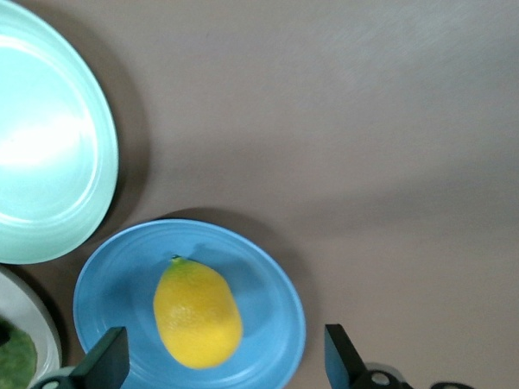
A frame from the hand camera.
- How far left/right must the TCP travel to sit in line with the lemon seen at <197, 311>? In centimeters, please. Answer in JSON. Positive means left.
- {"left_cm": 2.5}
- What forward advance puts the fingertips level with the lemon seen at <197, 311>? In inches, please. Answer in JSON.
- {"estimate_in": 2.7}
